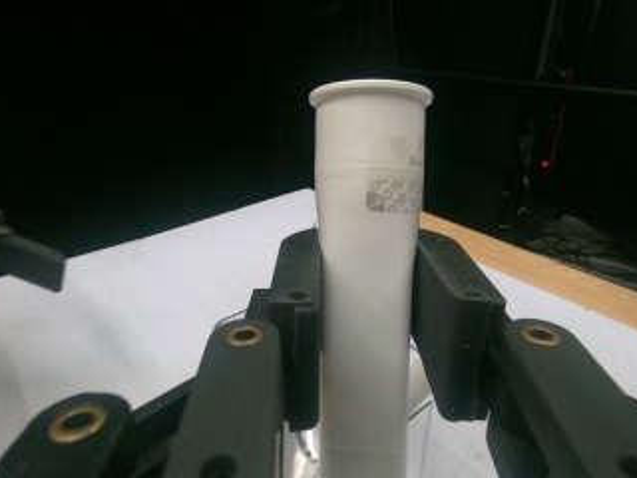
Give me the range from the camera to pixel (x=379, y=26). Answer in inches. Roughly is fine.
52 inches or so.

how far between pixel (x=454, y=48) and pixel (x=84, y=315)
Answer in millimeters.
Looks like 1454 millimeters.

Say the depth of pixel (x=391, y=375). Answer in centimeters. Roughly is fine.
Estimated at 9 centimeters.

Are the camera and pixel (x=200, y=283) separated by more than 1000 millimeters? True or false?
False.

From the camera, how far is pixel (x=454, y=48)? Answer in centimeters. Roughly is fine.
It's roughly 146 centimeters from the lens.

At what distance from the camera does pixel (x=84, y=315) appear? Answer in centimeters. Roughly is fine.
38 centimeters.

